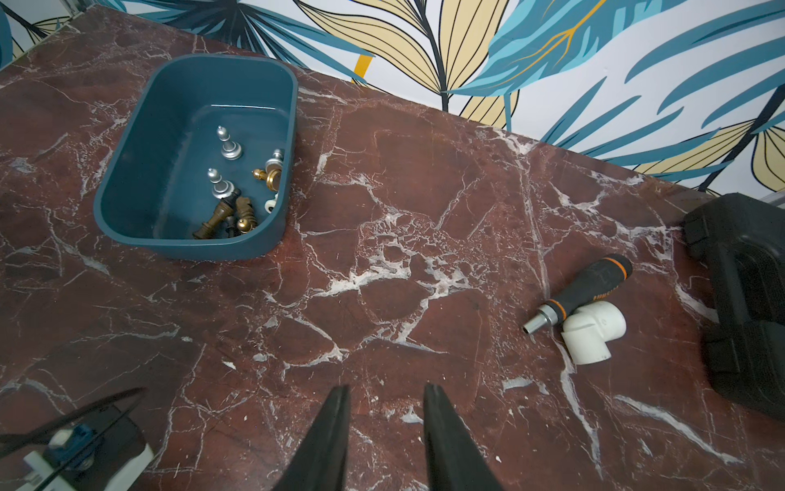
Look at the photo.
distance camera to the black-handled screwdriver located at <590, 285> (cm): 31.1
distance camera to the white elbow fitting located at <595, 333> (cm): 28.2
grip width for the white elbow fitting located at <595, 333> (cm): 6.4
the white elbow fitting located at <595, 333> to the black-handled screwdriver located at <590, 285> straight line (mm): 54
